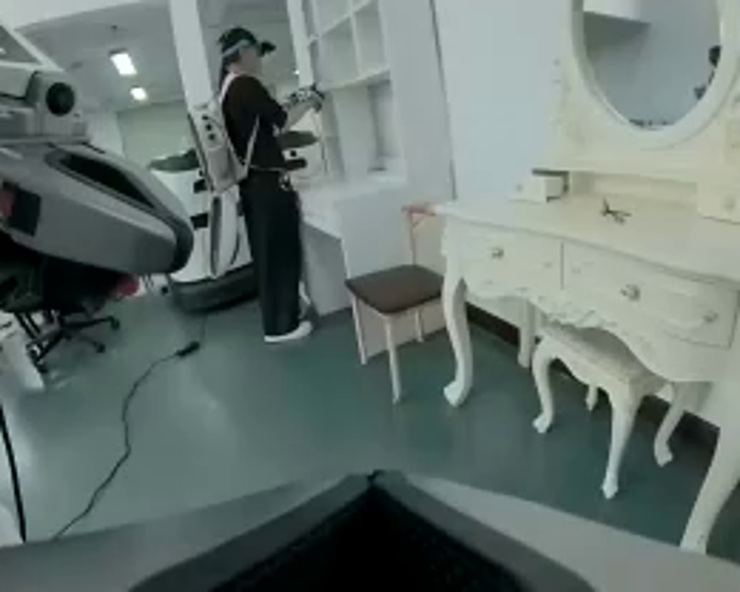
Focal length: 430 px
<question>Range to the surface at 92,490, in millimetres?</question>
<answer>About 1474 mm.</answer>
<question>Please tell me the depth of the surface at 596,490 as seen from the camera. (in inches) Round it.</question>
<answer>About 46 in.</answer>
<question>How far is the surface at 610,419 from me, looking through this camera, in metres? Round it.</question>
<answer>About 1.40 m.</answer>
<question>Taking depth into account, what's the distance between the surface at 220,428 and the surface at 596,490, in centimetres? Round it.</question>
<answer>About 145 cm.</answer>
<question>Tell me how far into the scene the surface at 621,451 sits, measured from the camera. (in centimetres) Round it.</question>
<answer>About 102 cm.</answer>
